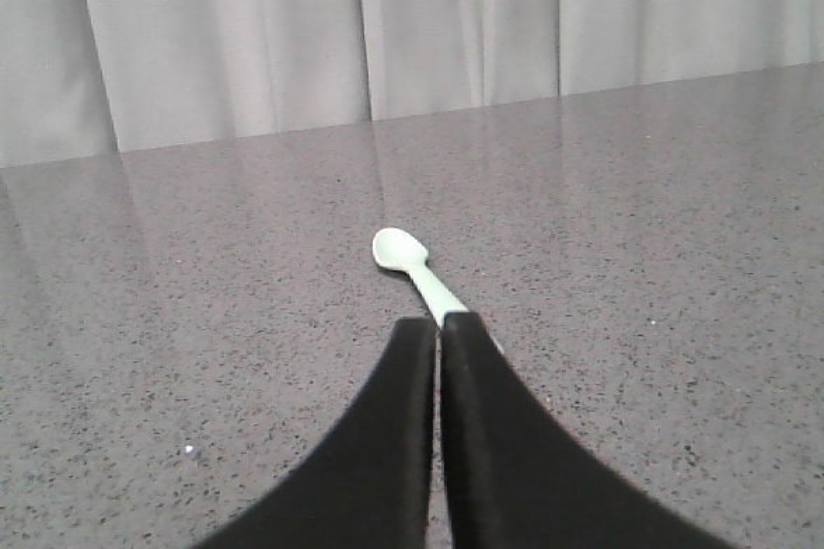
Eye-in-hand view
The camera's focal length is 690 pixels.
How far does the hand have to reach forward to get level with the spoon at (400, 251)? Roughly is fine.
Approximately 29 cm.
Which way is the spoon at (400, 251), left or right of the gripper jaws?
That's left.
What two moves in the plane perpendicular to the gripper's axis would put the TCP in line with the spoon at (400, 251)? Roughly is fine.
Move the gripper 2 cm left and 13 cm down.
